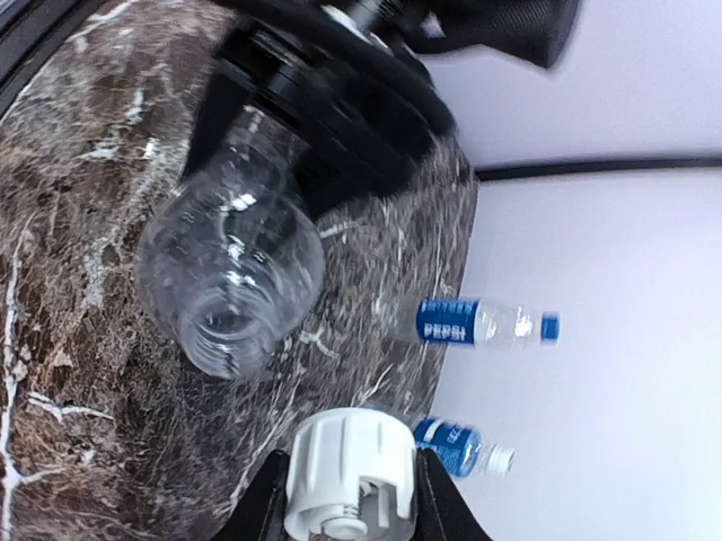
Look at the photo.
Q1. To get the blue-labelled bottle at (472, 321) more centred, should the arm rotate the camera a bit left?
A1. no

Q2. Would turning the camera left swing it toward or away from the blue-labelled bottle at (472, 321)?
A2. away from

Q3. In normalised coordinates running from -1 at the left edge to +1 at the right edge, is the blue cap at (549, 320)'s horizontal coordinate negative or positive?
A3. positive

